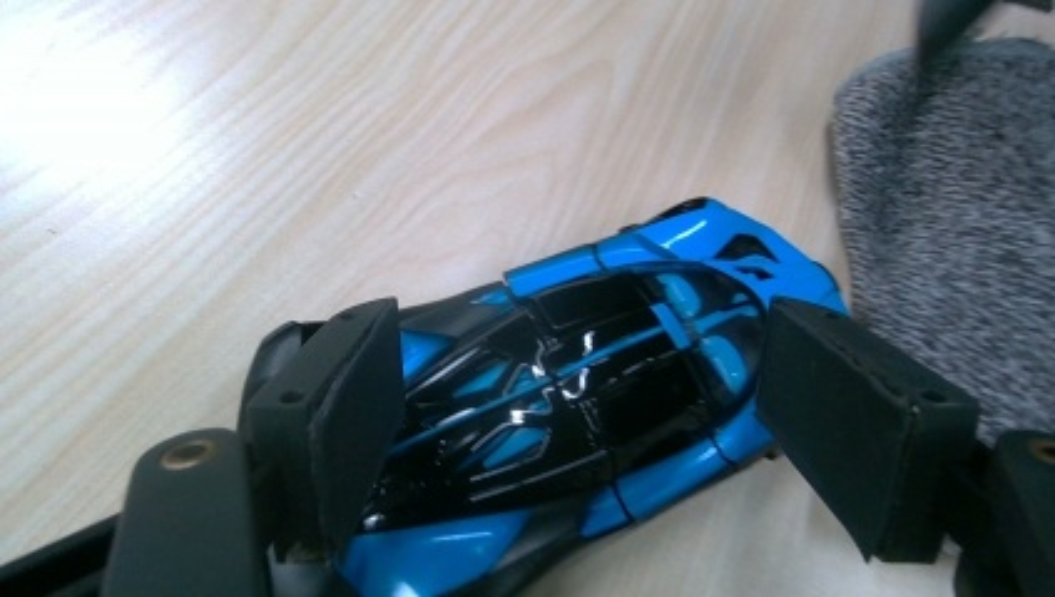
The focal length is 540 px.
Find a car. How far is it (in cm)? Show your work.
Location: (580, 366)
Opposite edges: (525, 268), (623, 526)
Apparent size = sqrt((623 - 525)**2 + (526 - 268)**2) = 276 px
True size ~ 6.2 cm
Depth = focal length * true size / apparent size = 540 * 6.2 / 276 = 12.1 cm
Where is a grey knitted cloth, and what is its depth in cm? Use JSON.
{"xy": [944, 135], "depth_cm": 16.4}
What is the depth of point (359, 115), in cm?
19.0
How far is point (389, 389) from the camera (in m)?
0.087
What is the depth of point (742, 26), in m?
0.235
